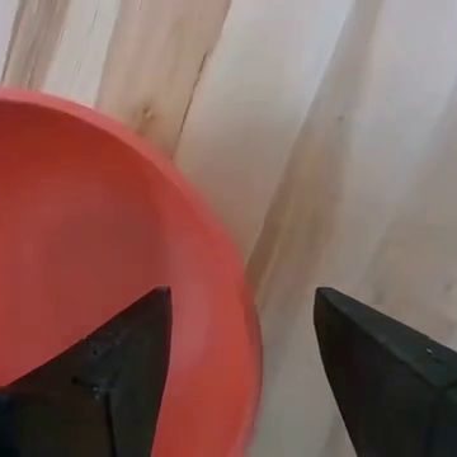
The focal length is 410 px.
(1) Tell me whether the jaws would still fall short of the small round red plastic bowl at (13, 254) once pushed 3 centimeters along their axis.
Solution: yes
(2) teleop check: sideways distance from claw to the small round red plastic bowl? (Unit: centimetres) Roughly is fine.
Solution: 10 centimeters left
